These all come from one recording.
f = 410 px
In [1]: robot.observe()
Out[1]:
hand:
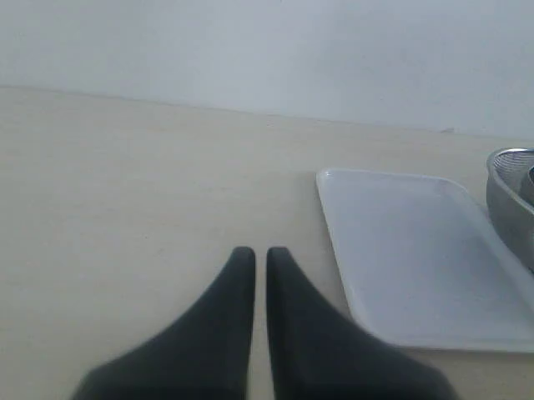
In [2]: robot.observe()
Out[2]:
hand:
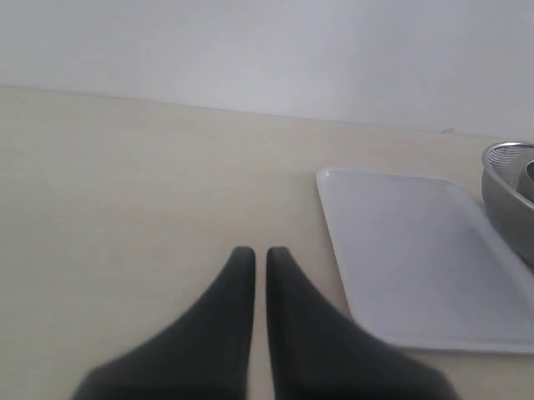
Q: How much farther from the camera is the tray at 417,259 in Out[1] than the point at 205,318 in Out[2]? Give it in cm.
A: 33.1 centimeters
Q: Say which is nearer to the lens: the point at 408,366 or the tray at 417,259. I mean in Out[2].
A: the point at 408,366
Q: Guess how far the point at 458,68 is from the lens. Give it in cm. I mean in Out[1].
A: about 62.0 centimeters
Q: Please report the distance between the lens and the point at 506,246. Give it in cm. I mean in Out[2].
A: about 44.4 centimeters
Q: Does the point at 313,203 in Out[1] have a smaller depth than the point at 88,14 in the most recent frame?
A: yes
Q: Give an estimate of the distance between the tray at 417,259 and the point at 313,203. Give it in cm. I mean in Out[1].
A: about 12.2 centimeters
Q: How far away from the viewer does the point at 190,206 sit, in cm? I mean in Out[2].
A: about 42.9 centimeters
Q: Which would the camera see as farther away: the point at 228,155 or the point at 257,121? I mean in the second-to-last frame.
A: the point at 257,121
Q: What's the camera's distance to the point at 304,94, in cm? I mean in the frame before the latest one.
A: about 63.7 centimeters
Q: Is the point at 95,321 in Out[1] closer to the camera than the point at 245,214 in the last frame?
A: yes
